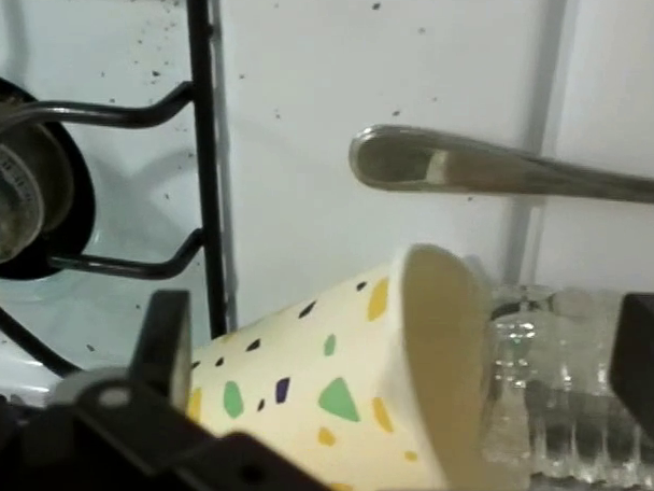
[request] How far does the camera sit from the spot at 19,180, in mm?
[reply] Approx. 314mm.
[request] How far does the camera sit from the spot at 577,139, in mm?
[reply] Approx. 244mm.
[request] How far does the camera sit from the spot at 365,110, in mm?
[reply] Approx. 256mm.
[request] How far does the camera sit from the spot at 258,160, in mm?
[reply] Approx. 275mm.
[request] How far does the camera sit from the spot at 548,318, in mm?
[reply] Approx. 234mm.
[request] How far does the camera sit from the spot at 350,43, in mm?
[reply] Approx. 246mm.
